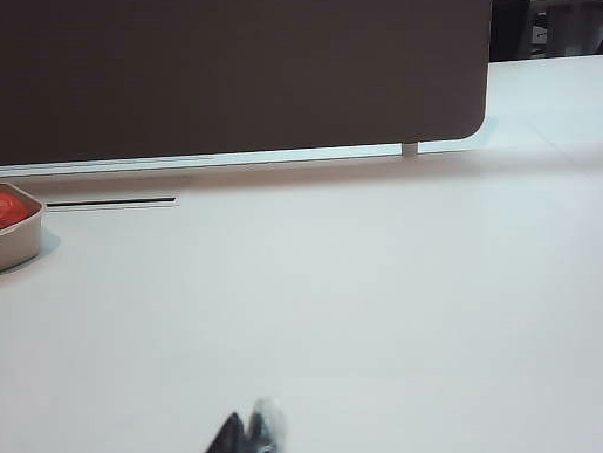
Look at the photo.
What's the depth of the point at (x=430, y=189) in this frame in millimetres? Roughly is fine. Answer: 650 millimeters
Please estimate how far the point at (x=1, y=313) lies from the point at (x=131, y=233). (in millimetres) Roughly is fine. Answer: 167 millimeters
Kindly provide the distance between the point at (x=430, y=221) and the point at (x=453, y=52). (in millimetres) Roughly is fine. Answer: 257 millimeters
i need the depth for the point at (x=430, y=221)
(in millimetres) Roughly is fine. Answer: 568 millimeters
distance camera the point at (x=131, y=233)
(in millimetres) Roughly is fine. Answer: 608 millimeters
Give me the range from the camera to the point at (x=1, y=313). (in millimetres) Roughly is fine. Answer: 474 millimeters
